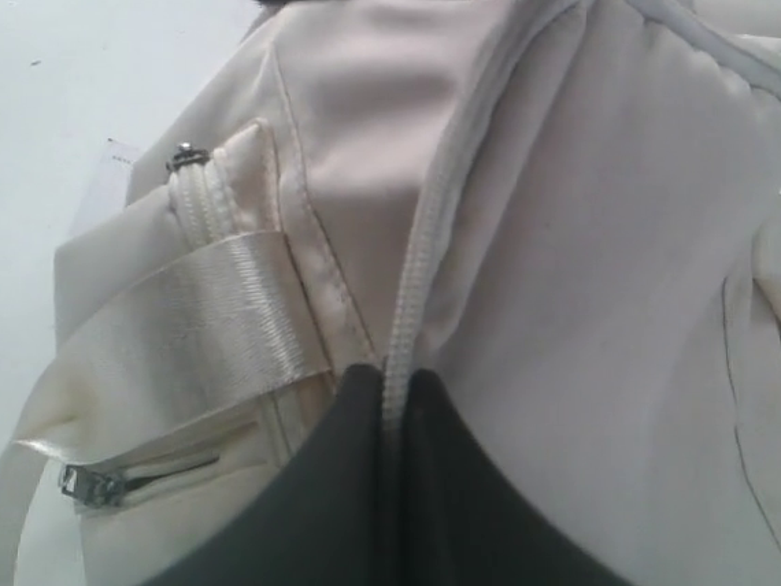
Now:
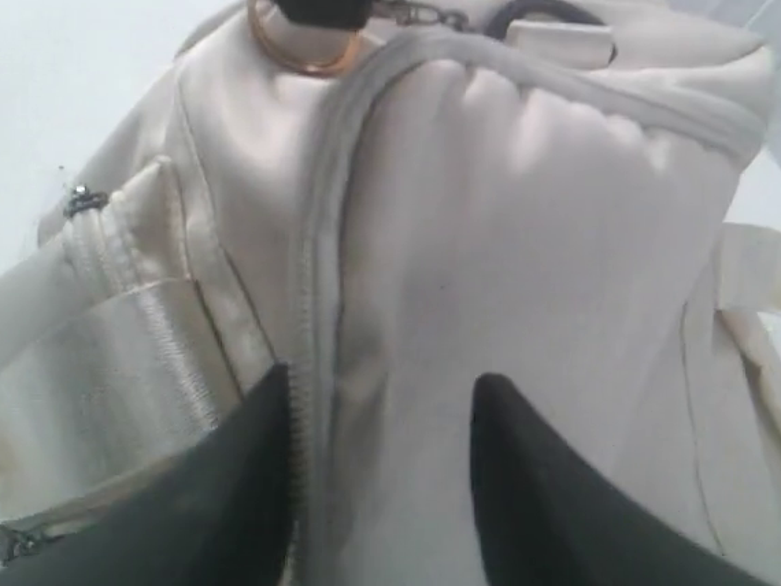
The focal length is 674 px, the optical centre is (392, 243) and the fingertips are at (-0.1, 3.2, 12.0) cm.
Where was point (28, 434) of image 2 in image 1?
[115, 377]
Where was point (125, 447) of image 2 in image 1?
[215, 385]
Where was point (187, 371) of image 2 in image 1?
[276, 316]
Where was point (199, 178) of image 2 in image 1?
[292, 138]
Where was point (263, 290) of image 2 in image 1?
[347, 245]
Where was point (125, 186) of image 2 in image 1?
[225, 144]
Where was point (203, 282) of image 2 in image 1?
[291, 236]
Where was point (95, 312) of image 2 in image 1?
[195, 257]
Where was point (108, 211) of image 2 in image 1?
[211, 166]
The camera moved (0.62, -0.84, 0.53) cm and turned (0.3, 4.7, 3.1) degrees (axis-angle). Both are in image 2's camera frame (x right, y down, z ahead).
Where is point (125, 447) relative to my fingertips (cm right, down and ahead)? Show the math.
In image 1: (215, 385)
Lens distortion: small
Without the rotation = (215, 385) rotated by (-0.3, -4.7, -3.1) degrees = (163, 403)
Disparity in y = 403 - 447 = -44 px
Pixels from centre = 403 - 243 = 160 px
Depth = (focal length · move down - pixels from centre · move ahead) / disparity = (674 · (-0.84) - 160 · 0.53) / (-44) = (-566.16 - 84.8) / (-44) = -650.96 / (-44) = 14.8 cm
Right of the camera = (x - centre x) · depth / focal length = (125 - 392) · 14.8 / 674 = -5.9 cm
Down from the camera = (y - centre y) · depth / focal length = (447 - 243) · 14.8 / 674 = 4.5 cm
Offset = (right, down, depth) - fingertips = (-5.9, 4.5, 14.8) - (-0.1, 3.2, 12.0) = (-5.8, 1.3, 2.8) cm
Would the fingertips close on that exact spot? no
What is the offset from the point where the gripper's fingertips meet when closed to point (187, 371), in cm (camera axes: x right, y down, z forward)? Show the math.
In image 1: (276, 316)
Lens distortion: small
Without the rotation = (276, 316) rotated by (-0.3, -4.7, -3.1) degrees = (222, 329)
Disparity in y = 329 - 371 = -42 px
Pixels from centre = 329 - 243 = 86 px
Depth = (focal length · move down - pixels from centre · move ahead) / disparity = (674 · (-0.84) - 86 · 0.53) / (-42) = (-566.16 - 45.58) / (-42) = -611.74 / (-42) = 14.6 cm
Right of the camera = (x - centre x) · depth / focal length = (187 - 392) · 14.6 / 674 = -4.4 cm
Down from the camera = (y - centre y) · depth / focal length = (371 - 243) · 14.6 / 674 = 2.8 cm
Offset = (right, down, depth) - fingertips = (-4.4, 2.8, 14.6) - (-0.1, 3.2, 12.0) = (-4.3, -0.4, 2.6) cm
Would the fingertips close on that exact spot? no
